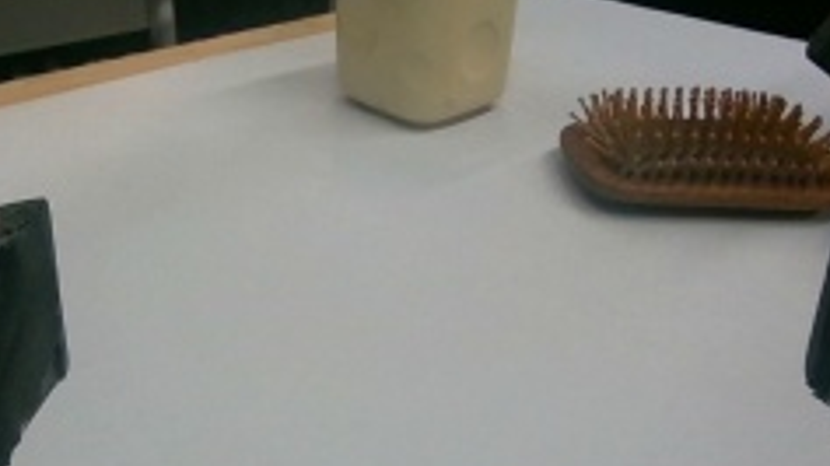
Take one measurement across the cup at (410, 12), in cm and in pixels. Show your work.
True span ≈ 9.6 cm
Edge pixels: (337, 12), (513, 12)
Apparent span = 513 − 337 = 176 px
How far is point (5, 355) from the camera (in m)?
0.08
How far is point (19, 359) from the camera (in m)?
0.08
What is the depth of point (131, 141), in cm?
39.0
